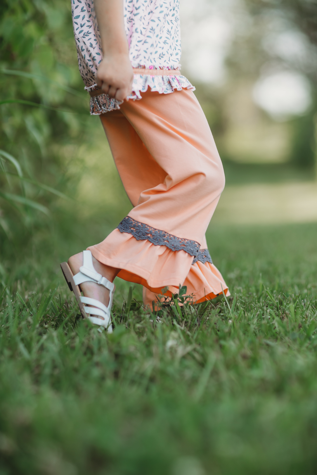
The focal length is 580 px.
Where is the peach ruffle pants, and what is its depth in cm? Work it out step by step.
Location: (164, 195)
Edge pixels: (160, 94), (169, 296)
Span in the image = sqrt((169 - 160)**2 + (296 - 94)**2) = 202 px
Real span ~ 33.9 cm
Depth = focal length * real span / span in the image = 580 * 33.9 / 202 = 97.3 cm
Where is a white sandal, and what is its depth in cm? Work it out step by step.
Location: (81, 300)
Edge pixels: (83, 250), (109, 332)
Span in the image = sqrt((109 - 83)**2 + (332 - 250)**2) = 86 px
Real span ~ 14.1 cm
Depth = focal length * real span / span in the image = 580 * 14.1 / 86 = 95.1 cm
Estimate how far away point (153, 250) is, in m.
0.962
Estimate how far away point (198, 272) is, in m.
1.055
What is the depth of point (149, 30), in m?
0.957
